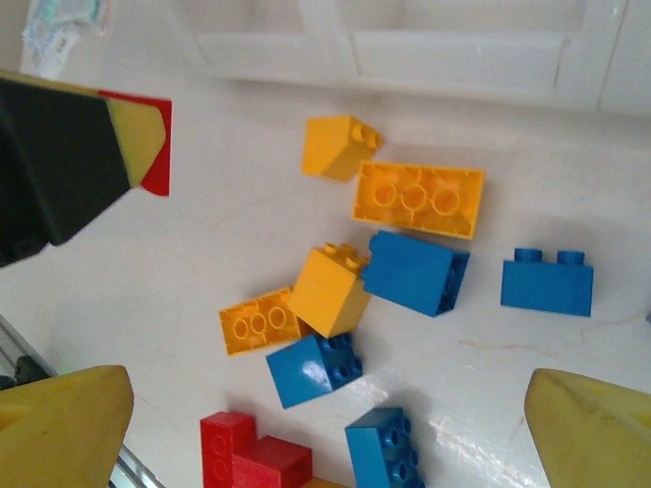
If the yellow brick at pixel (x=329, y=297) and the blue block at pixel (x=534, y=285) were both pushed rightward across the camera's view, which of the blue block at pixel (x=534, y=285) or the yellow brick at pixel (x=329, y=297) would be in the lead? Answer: the blue block
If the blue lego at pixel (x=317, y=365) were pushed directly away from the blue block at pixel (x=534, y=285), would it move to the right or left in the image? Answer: left
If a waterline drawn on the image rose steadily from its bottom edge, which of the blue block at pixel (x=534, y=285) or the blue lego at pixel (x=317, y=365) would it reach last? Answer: the blue block
